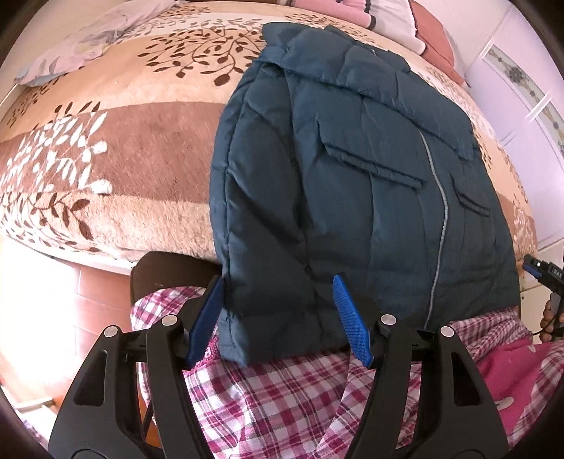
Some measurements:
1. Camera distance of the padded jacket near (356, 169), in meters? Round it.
0.19 meters
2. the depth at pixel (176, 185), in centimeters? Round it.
18 centimeters
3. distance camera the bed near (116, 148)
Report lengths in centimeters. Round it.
18 centimeters
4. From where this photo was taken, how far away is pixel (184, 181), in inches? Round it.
7 inches
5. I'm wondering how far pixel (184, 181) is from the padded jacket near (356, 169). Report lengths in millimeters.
163 millimeters
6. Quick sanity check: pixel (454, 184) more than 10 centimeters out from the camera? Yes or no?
yes
